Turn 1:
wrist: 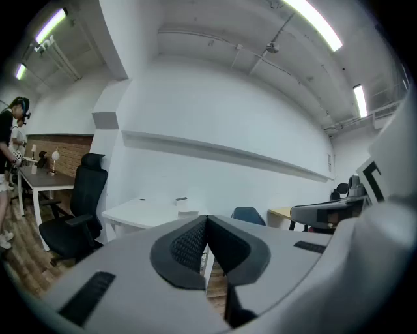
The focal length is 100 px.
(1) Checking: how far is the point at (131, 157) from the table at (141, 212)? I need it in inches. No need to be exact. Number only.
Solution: 28
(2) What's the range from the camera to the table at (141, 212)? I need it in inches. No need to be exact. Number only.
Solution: 23
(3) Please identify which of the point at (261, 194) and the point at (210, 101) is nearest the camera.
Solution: point at (210, 101)
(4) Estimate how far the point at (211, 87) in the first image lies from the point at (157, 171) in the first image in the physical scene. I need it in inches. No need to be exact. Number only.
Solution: 49
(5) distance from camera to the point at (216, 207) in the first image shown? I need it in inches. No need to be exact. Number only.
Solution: 44
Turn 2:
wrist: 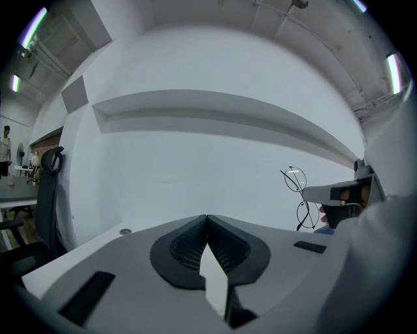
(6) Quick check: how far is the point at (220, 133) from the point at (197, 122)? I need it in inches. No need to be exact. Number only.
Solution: 5
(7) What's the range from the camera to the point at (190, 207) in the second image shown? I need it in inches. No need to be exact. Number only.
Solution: 18
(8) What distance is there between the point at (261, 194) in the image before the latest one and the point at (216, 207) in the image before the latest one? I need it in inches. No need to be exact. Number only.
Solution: 27
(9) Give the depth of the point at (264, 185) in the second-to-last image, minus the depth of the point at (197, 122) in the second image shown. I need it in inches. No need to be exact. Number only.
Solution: 31
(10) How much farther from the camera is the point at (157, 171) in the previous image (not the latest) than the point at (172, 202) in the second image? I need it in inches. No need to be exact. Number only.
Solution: 22
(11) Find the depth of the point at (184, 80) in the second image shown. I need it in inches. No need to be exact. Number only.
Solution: 14
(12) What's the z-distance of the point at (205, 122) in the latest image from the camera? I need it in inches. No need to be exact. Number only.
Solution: 20
